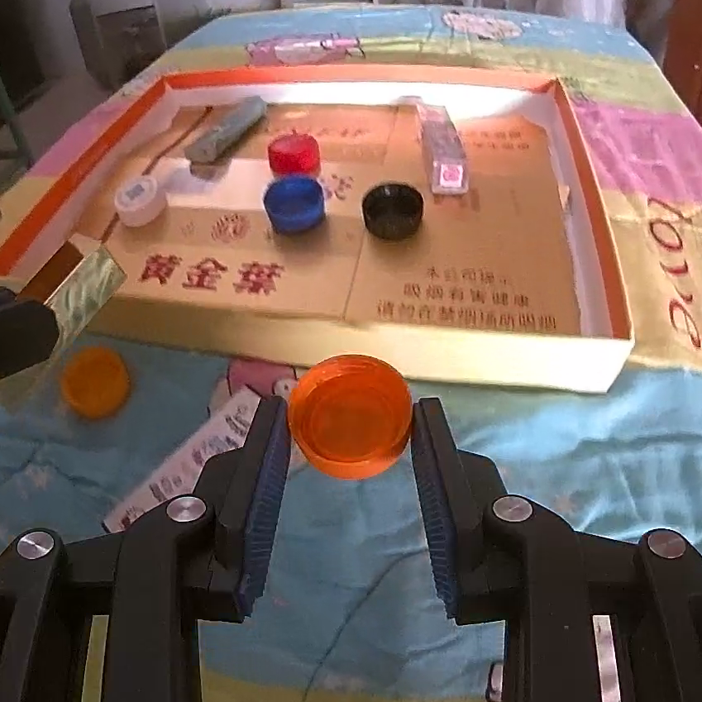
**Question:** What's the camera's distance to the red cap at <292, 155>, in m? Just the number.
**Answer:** 0.28

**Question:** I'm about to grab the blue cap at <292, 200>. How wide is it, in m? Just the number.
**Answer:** 0.03

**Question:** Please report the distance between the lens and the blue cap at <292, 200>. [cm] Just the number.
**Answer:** 25

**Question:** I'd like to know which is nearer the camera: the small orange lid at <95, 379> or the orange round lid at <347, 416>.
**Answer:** orange round lid

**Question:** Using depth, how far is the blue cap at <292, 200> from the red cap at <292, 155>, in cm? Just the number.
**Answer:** 4

